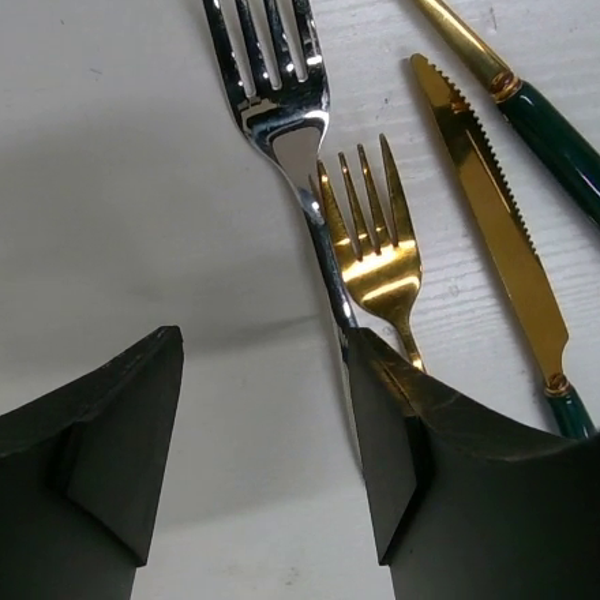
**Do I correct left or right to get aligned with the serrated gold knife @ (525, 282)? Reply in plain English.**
Horizontally, the serrated gold knife @ (525, 282) is offset from the gripper to the right.

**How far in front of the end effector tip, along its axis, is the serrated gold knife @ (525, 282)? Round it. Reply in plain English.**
In the pointing direction, the distance still to close between the jaws and the serrated gold knife @ (525, 282) is 2 centimetres.

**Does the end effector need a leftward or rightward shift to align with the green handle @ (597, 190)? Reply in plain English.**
The green handle @ (597, 190) lies to the gripper's right.

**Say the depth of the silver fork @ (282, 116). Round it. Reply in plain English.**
The silver fork @ (282, 116) sits 14 centimetres from the camera.

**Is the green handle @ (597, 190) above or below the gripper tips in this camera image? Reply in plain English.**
The green handle @ (597, 190) appears above the gripper tips in the camera image.

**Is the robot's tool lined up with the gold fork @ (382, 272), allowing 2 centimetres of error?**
No.

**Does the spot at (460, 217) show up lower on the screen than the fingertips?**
No.

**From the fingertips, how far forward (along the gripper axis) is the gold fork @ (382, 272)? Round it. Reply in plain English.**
The approach-axis offset between the TCP and the gold fork @ (382, 272) is 2 centimetres.

